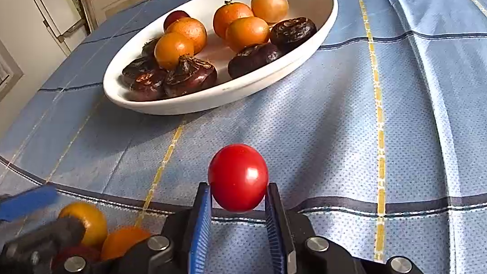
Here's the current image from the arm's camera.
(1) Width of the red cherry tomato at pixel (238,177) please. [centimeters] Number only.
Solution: 2.6
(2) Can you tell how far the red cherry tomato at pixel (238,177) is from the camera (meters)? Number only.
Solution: 0.116
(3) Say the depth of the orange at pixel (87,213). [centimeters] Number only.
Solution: 14.6
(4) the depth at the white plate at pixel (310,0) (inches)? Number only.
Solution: 10.9
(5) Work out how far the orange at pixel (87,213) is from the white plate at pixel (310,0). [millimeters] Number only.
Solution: 286
